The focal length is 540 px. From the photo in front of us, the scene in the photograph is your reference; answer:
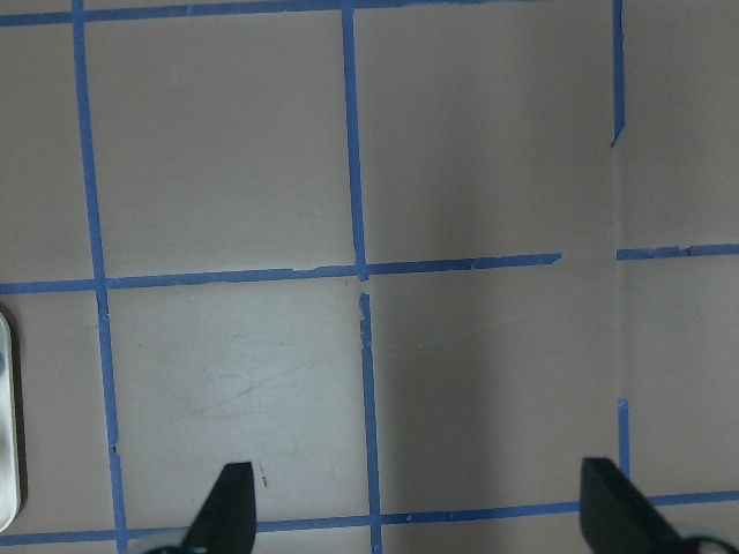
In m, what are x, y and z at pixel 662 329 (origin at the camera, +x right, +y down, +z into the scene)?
(0.273, 0.047, 0.504)

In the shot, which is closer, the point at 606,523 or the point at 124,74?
the point at 606,523

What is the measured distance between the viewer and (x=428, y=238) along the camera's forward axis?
495 mm

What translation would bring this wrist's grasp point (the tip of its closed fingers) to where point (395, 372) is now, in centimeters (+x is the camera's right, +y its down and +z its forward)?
(0.9, 3.0, 34.2)

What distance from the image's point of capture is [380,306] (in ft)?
1.633

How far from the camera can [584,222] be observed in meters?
0.496

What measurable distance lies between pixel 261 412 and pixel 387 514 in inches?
6.09

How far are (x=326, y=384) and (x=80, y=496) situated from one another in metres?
0.256

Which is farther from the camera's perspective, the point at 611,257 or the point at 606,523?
the point at 611,257

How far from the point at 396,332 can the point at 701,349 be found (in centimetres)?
29.0

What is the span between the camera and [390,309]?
498mm

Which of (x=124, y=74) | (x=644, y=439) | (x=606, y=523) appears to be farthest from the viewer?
(x=644, y=439)

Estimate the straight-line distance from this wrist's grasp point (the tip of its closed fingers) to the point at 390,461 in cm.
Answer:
36.6

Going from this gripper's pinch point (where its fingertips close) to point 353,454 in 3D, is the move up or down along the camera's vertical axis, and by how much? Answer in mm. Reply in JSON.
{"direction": "down", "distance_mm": 108}

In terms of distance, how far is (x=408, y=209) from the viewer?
493 mm

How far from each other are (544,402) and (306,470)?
0.234m

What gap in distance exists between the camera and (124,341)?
1.627ft

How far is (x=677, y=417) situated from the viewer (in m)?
0.510

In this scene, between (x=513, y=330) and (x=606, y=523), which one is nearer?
(x=606, y=523)

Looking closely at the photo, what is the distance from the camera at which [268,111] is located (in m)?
0.484

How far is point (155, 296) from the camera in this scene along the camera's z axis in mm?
494

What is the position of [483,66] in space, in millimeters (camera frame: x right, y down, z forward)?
(100, -193, 485)

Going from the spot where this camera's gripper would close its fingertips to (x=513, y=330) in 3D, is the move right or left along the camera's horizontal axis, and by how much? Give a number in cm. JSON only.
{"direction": "right", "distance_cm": 11.9}

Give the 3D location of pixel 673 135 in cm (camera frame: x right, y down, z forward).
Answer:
(27.7, -13.2, 49.2)

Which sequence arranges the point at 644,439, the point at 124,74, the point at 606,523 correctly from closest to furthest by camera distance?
the point at 606,523 < the point at 124,74 < the point at 644,439

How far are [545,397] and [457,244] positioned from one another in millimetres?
168

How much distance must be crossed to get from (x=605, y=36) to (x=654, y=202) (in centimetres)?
15.8
